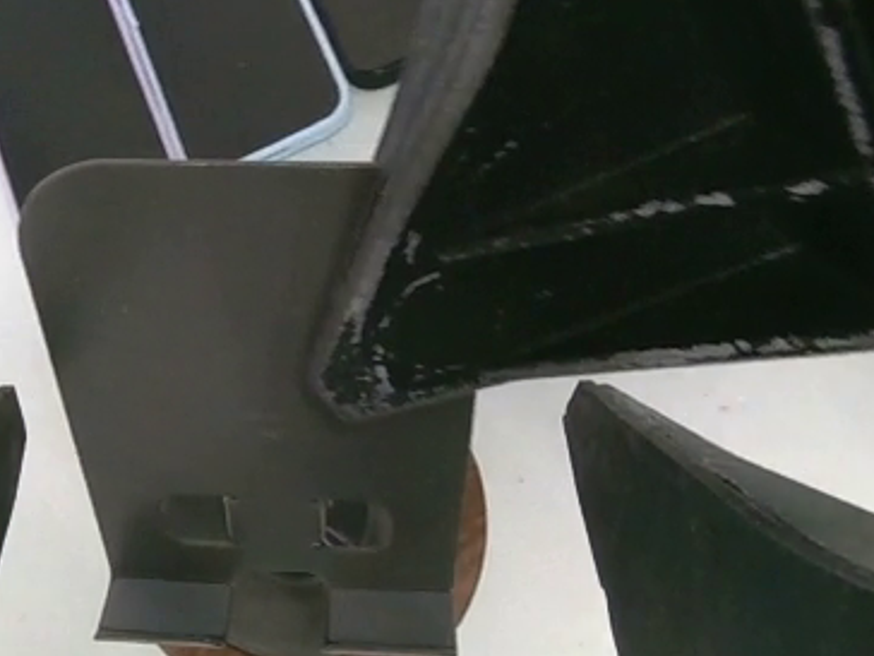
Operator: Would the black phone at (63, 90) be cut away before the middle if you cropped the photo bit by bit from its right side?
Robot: no
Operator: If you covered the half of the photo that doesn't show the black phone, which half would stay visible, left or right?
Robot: left
